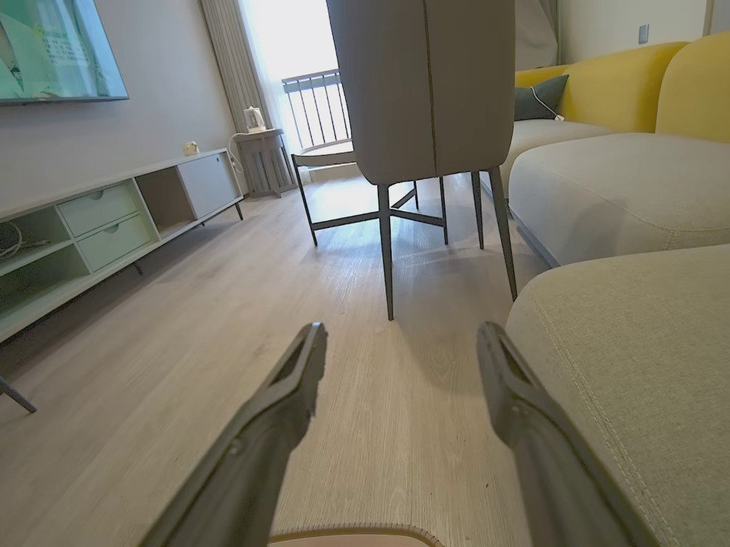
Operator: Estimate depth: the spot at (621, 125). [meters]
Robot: about 1.62 m
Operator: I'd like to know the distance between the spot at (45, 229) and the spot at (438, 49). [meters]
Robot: about 1.60 m
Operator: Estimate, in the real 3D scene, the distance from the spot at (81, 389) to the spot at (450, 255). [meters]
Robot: about 1.29 m
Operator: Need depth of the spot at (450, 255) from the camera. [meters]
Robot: about 1.46 m
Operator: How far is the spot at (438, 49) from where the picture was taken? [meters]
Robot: about 0.79 m
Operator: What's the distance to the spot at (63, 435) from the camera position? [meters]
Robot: about 0.98 m
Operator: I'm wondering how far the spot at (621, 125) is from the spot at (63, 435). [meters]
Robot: about 2.33 m
